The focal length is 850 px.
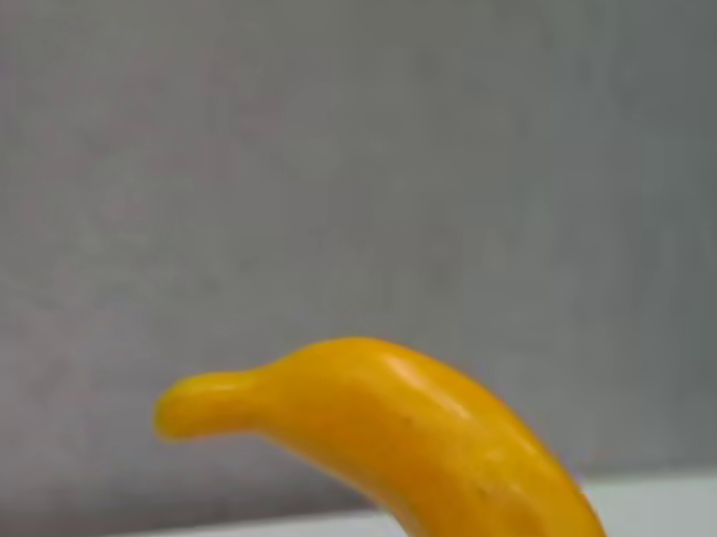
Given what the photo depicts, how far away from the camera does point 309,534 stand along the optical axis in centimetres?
58.3

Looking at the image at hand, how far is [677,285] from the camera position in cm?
69.6

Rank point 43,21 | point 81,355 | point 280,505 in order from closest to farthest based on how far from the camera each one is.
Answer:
point 43,21 < point 81,355 < point 280,505

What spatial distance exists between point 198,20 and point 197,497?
12.47 inches

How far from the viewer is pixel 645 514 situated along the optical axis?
69.6cm

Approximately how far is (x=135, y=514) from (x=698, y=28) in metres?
0.531

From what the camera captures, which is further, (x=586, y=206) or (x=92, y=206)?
(x=586, y=206)

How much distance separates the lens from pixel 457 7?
55.8 centimetres

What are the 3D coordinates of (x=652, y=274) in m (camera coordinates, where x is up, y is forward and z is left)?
(-0.005, 0.682, -0.235)

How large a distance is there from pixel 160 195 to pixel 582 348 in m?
0.355

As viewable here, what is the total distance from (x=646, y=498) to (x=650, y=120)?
322 mm

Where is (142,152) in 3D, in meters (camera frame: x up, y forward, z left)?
(0.069, 0.508, 0.128)

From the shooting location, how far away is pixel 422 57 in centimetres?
55.8

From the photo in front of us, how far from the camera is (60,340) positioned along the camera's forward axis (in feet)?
1.711

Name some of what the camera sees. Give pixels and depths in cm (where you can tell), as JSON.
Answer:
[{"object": "grey wall", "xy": [347, 142], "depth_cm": 55.3}, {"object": "banana", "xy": [443, 476]}]

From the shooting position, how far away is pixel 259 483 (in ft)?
1.977

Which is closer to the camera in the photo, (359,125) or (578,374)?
(359,125)

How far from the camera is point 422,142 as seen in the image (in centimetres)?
57.3
